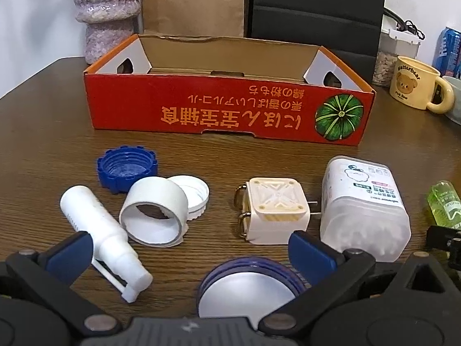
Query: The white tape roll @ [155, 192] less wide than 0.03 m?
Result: No.
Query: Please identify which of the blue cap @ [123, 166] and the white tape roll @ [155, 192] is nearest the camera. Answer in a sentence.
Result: Between the blue cap @ [123, 166] and the white tape roll @ [155, 192], the one that comes first in depth is the white tape roll.
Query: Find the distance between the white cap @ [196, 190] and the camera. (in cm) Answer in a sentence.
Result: From the viewpoint of this photo, the white cap @ [196, 190] is 24.0 cm away.
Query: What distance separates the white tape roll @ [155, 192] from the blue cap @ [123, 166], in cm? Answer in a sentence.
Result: The 3D distance between the white tape roll @ [155, 192] and the blue cap @ [123, 166] comes to 8.1 cm.
